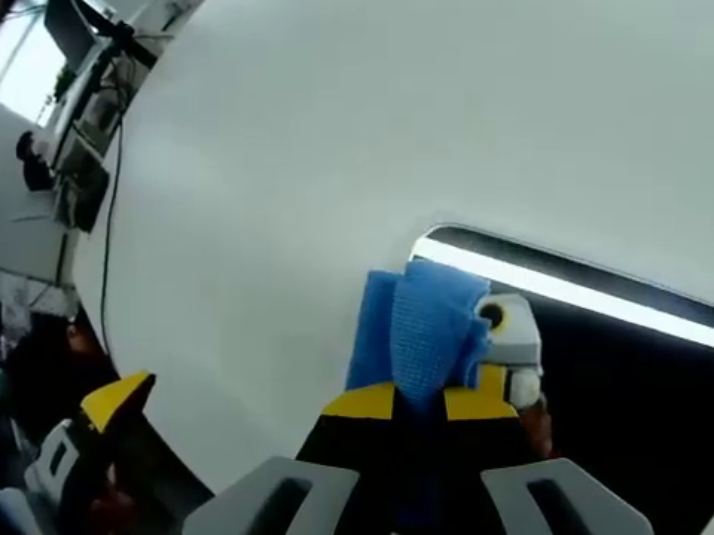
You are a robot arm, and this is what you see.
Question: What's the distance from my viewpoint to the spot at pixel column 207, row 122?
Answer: The depth is 9.6 in.

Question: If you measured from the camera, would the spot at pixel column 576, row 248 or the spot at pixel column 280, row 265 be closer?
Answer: The spot at pixel column 576, row 248, I think.

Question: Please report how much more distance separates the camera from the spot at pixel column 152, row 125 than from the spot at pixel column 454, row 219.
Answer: Roughly 6.6 in farther from the camera.

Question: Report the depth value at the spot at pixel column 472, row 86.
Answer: Roughly 5.8 in from the viewpoint.

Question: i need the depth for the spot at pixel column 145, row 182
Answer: 11.0 in or so.

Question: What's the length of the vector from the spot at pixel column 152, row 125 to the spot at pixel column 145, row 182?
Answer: Approximately 3.7 in.

